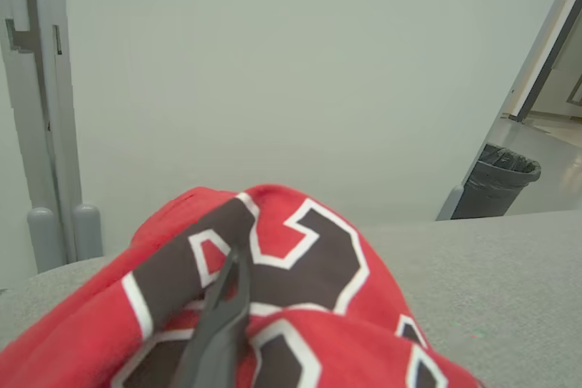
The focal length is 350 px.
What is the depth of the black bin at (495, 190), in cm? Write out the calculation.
True span ≈ 13.9 cm
Opposite edges: (468, 177), (514, 200)
Span in pixels = √((514 - 468)² + (200 - 177)²) = 51 px
Distance from the camera = focal length × true span / span in pixels = 350 × 13.9 / 51 = 95.4 cm
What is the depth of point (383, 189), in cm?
83.2
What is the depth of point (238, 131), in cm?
60.5
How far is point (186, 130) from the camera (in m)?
0.570
